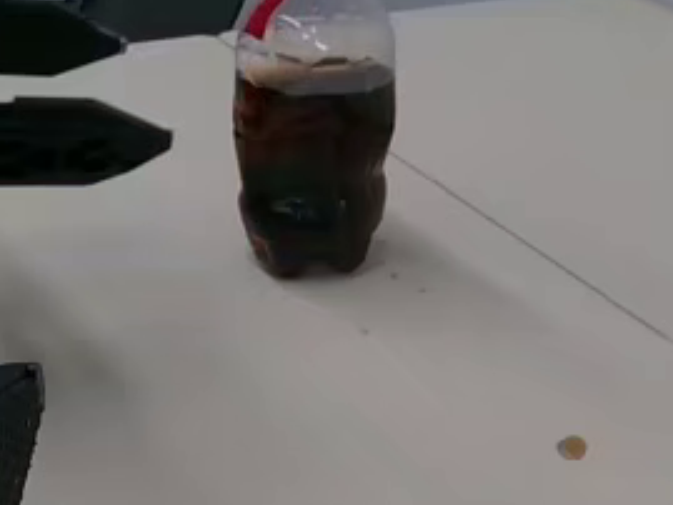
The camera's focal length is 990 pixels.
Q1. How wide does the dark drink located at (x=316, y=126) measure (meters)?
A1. about 0.058 m

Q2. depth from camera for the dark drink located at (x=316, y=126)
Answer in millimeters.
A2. about 386 mm

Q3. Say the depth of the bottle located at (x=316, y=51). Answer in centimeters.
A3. about 37.7 cm

